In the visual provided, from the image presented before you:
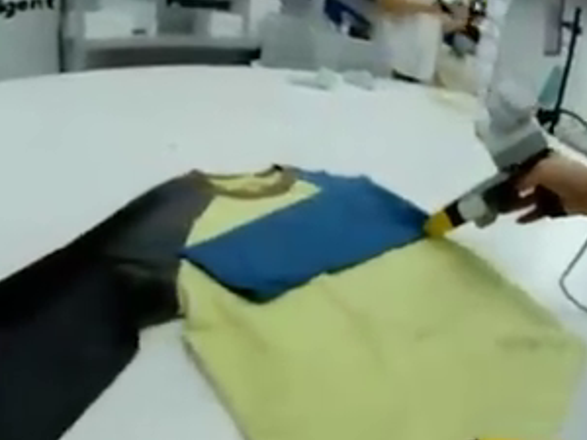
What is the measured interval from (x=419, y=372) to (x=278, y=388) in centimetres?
11.0

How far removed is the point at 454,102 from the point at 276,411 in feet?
5.34

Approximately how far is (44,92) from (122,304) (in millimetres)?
681

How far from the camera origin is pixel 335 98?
41.05 inches

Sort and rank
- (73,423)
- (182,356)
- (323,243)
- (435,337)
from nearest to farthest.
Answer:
(73,423)
(182,356)
(435,337)
(323,243)

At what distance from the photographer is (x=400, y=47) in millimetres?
1754

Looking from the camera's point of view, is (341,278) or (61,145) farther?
(61,145)

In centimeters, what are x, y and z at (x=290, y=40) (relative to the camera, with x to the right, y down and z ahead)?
(1.7, -109.6, 237.6)

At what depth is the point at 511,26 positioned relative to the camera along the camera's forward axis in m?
4.71

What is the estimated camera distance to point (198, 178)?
1.527 feet

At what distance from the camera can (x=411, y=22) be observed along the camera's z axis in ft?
5.59

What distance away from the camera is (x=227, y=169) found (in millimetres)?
520

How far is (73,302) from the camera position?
0.25 m

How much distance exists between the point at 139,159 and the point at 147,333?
0.992 ft

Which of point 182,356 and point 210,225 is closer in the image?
point 182,356

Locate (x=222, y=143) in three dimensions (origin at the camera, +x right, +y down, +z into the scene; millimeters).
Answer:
(-102, -112, 595)

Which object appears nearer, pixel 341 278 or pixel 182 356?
pixel 182 356

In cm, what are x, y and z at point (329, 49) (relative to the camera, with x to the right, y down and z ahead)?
(15.6, -64.4, 148.9)

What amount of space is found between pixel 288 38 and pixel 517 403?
2453 mm

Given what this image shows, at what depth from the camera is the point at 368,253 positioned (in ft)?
1.33

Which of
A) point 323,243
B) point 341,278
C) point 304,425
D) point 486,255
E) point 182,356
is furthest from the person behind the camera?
point 486,255

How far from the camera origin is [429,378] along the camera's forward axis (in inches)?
11.06

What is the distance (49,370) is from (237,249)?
19.5cm
